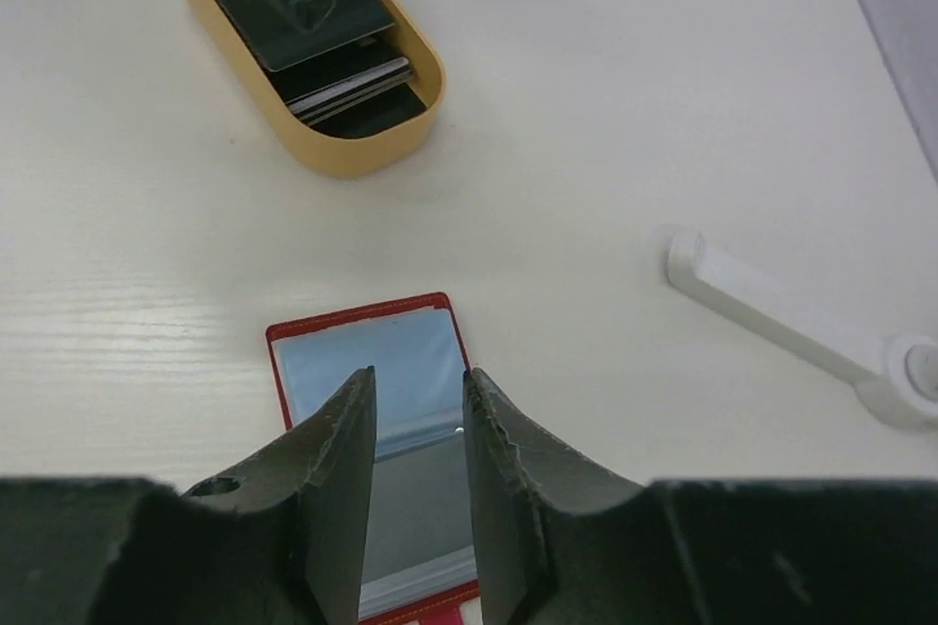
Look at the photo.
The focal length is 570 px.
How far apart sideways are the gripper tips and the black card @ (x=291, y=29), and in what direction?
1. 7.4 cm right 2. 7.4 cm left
2.
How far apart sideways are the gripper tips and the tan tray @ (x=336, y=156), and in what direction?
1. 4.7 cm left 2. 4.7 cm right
1.
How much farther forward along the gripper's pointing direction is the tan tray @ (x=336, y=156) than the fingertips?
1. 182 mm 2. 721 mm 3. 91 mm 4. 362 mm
1.
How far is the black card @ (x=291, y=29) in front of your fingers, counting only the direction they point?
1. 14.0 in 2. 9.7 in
2.
